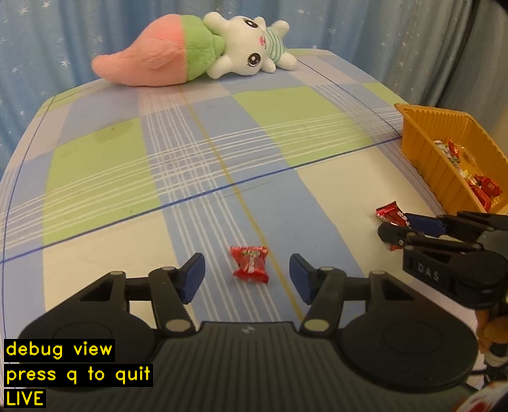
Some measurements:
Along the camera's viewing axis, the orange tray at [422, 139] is 23.6cm out.
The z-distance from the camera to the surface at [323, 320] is 6.2cm.
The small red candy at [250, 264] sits 17.6cm from the camera.
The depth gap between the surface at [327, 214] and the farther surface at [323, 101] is 13.3cm.
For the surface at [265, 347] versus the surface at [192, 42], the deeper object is the surface at [192, 42].
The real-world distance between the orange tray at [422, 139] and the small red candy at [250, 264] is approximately 26.2cm.
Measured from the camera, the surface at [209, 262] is 19.1cm away.
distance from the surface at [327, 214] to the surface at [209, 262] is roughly 12.1cm
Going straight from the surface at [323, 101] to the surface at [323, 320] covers 37.3cm.
